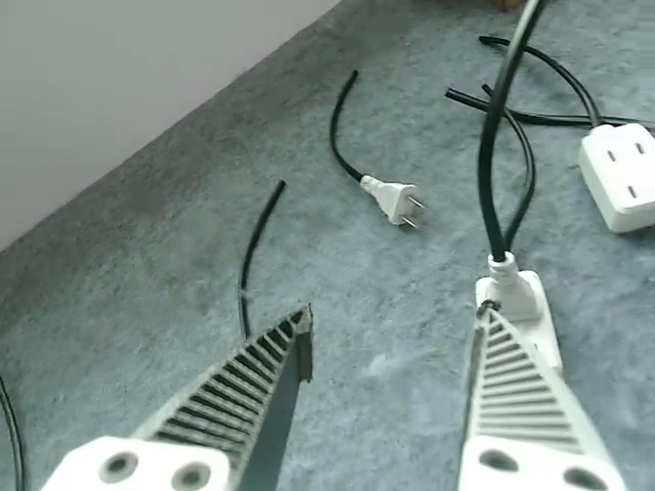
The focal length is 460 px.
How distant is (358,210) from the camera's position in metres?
0.292

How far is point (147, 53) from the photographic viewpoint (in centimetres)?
40.0

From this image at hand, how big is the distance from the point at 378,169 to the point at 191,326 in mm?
161

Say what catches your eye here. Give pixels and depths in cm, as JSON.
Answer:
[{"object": "loose plug", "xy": [394, 199], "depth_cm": 26.2}, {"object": "white corded block", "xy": [517, 297], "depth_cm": 18.9}]

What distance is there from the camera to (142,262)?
361mm

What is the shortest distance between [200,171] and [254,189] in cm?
7.0

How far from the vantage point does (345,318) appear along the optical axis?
258 mm

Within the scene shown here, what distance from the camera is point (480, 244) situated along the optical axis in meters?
0.244

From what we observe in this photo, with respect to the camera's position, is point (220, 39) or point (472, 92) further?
point (220, 39)

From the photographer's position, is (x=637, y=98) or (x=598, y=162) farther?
(x=637, y=98)

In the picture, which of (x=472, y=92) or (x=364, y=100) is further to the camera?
(x=364, y=100)

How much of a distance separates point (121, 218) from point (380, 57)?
256 millimetres

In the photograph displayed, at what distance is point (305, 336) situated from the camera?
119 millimetres

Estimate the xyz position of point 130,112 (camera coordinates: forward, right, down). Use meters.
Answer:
(0.429, -0.181, -0.123)

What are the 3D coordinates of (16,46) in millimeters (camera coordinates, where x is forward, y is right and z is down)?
(361, -243, -156)

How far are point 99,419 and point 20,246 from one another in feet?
0.806

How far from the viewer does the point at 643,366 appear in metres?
0.188

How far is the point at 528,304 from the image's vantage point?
19.2 cm
